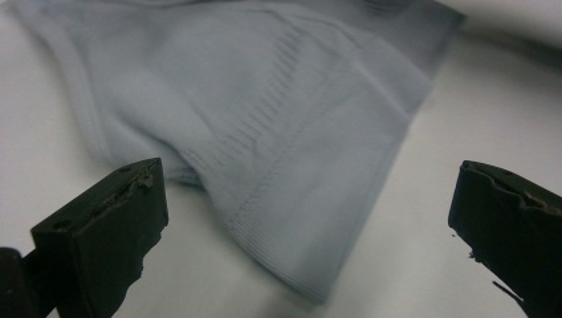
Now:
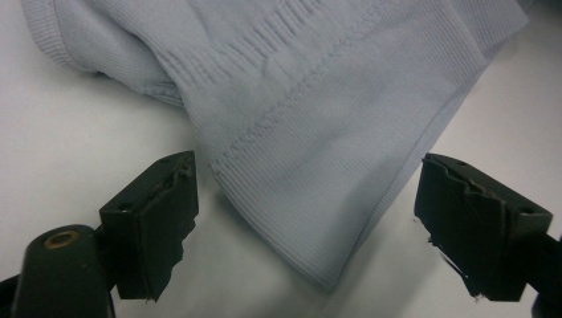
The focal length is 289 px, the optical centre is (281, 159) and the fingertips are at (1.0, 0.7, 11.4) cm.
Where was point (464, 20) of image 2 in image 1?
[388, 92]
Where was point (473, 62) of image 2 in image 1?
[402, 119]
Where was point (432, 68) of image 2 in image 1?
[373, 127]
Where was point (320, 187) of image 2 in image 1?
[307, 227]
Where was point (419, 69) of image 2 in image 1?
[364, 130]
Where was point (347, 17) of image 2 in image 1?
[307, 104]
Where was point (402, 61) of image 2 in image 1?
[350, 127]
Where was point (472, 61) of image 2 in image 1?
[401, 119]
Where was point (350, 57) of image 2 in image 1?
[313, 131]
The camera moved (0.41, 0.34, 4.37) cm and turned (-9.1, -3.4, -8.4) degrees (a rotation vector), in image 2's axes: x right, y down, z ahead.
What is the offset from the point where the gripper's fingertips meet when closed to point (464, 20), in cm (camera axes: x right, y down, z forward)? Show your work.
In image 1: (388, 92)
Lens distortion: small
Without the rotation = (388, 92) rotated by (9.1, 3.4, 8.4) degrees = (427, 58)
Parallax in y = 58 - 20 = 38 px
Pixels from centre = 58 - 159 = -101 px
Depth = (focal length * move down - pixels from centre * move ahead) / parallax = (289 * 0.34 - (-101) * 4.37) / 38 = (98.26 - (-441.37)) / 38 = 539.63 / 38 = 14.2 cm
Right of the camera = (x - centre x) * depth / focal length = (464 - 281) * 14.2 / 289 = 9.0 cm
Down from the camera = (y - centre y) * depth / focal length = (20 - 159) * 14.2 / 289 = -6.8 cm
From the fingertips = (right, down, depth) - fingertips = (9.0, -6.8, 14.2) - (1.0, 0.7, 11.4) = (8.0, -7.5, 2.8) cm
Between the fingers? no
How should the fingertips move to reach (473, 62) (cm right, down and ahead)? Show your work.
In image 1: (402, 119)
Lens distortion: small
Without the rotation = (402, 119) rotated by (9.1, 3.4, 8.4) degrees = (435, 90)
Parallax in x = 435 - 473 = -38 px
Pixels from centre = 435 - 281 = 154 px
Depth = (focal length * move right - pixels from centre * move ahead) / parallax = (289 * 0.41 - 154 * 4.37) / (-38) = (118.49 - 672.98) / (-38) = -554.49 / (-38) = 14.6 cm
Right of the camera ≈ 9.9 cm
Down from the camera ≈ -4.9 cm
From the fingertips = (right, down, depth) - fingertips = (9.9, -4.9, 14.6) - (1.0, 0.7, 11.4) = (8.9, -5.6, 3.2) cm
Between the fingers? no
